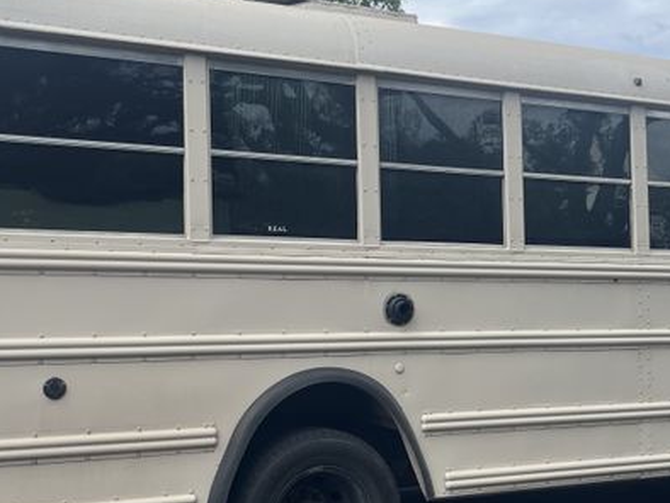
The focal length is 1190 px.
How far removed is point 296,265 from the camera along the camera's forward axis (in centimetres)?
532

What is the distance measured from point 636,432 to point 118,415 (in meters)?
2.81

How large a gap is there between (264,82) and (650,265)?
94.3 inches

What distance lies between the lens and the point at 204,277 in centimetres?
514

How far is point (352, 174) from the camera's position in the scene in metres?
5.56

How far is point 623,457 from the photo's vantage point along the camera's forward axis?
614 centimetres

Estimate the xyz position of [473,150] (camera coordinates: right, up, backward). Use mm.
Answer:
(687, 500, -5877)

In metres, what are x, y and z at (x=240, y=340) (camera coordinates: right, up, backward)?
(-0.41, -0.39, -5.18)

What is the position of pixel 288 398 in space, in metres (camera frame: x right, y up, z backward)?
(-0.21, -0.66, -5.33)

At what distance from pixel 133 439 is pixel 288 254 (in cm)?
106

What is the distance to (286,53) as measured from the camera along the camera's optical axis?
5418 millimetres

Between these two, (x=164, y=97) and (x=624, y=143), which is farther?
(x=624, y=143)

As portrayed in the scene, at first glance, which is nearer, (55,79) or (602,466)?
(55,79)

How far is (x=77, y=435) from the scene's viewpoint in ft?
15.9

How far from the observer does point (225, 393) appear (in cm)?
515

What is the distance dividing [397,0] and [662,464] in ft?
39.6

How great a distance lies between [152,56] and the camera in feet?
16.9

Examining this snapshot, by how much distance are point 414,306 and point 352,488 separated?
0.89m

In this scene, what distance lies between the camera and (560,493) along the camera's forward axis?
8094mm

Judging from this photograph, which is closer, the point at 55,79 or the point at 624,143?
the point at 55,79

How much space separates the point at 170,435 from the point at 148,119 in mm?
1337
